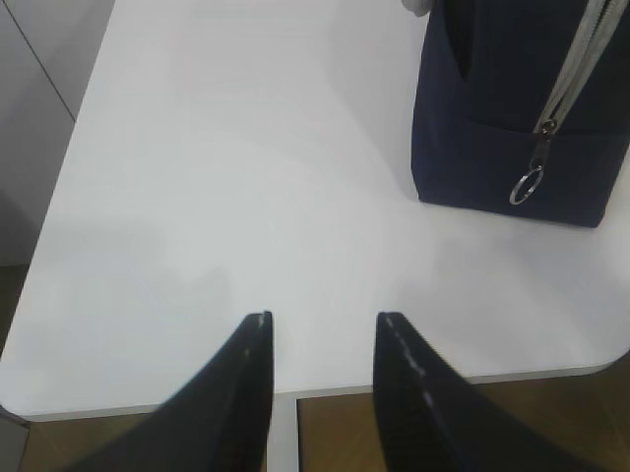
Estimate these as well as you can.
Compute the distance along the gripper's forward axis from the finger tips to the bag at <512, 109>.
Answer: I'd say 225mm.
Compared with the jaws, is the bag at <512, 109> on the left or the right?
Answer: The answer is right.
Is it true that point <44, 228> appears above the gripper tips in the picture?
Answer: Yes.
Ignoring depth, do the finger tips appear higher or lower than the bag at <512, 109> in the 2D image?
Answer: In the 2D image, the finger tips appear lower than the bag at <512, 109>.
